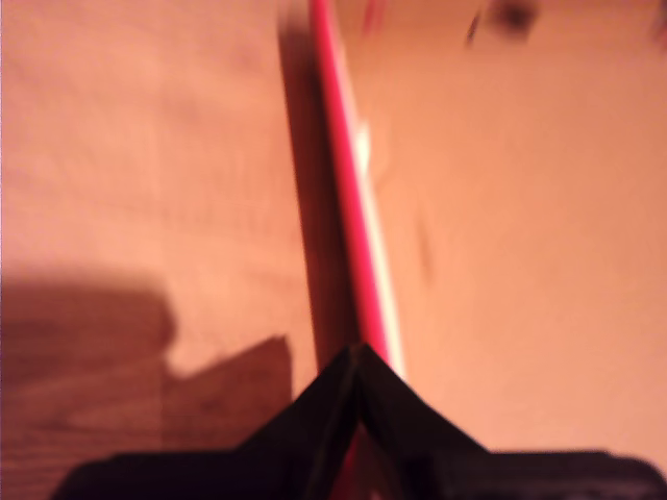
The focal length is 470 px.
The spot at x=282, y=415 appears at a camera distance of 9.3 cm.
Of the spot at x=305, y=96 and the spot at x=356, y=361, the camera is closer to the spot at x=356, y=361.
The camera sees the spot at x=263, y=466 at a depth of 5.6 cm.
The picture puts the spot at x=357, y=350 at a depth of 12.6 cm.
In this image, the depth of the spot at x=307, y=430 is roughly 8.6 cm.
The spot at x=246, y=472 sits 5.5 cm from the camera.
